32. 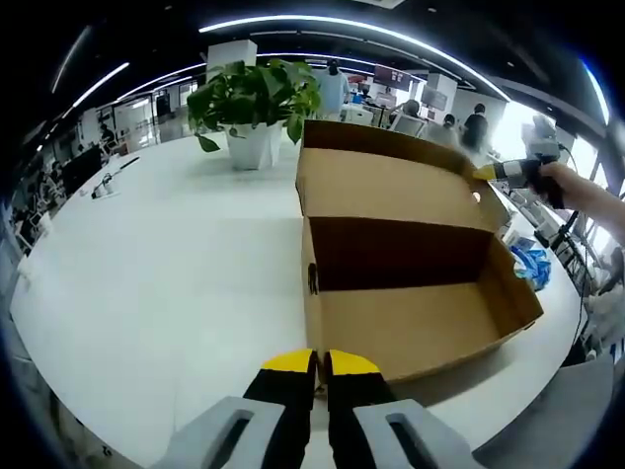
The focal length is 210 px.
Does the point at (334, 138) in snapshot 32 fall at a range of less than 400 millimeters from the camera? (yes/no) yes
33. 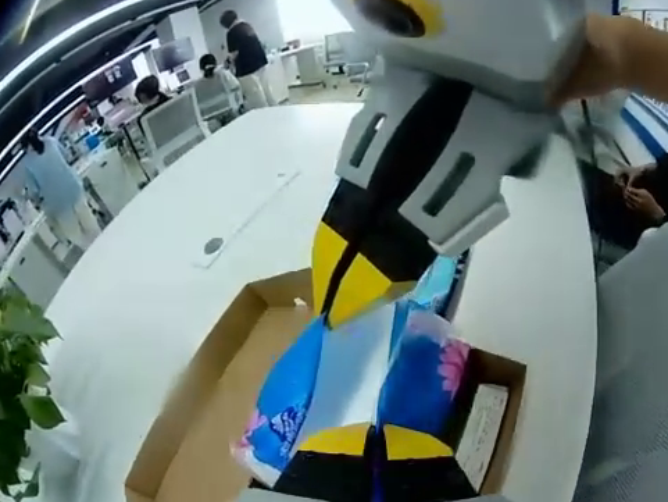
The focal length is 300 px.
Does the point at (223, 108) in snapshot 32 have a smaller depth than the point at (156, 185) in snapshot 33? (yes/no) yes
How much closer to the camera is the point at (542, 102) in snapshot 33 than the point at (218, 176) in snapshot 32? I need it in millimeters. 416 millimeters
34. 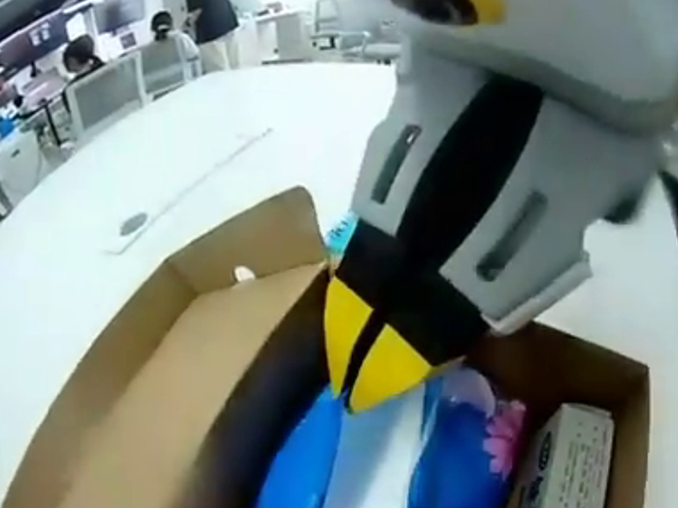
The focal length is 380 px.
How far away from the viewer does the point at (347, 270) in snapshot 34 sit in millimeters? about 124 millimeters
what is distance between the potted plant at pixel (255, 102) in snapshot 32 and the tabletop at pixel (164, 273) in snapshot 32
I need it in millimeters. about 349 millimeters
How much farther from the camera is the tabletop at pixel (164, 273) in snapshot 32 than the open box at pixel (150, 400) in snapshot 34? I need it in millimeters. 66 millimeters
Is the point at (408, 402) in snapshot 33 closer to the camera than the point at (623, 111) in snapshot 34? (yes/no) no
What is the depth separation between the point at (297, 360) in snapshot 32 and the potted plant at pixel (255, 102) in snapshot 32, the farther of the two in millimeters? about 259 millimeters
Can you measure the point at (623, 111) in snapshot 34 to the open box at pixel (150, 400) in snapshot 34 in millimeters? about 225 millimeters
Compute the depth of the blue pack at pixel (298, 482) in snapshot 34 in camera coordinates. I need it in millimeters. about 121 millimeters
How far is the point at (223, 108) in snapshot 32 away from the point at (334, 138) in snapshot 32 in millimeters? about 257 millimeters
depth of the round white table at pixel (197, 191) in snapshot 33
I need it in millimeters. about 670 millimeters
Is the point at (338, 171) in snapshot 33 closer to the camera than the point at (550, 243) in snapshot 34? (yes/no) no
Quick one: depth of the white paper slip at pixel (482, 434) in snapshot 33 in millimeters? about 163 millimeters
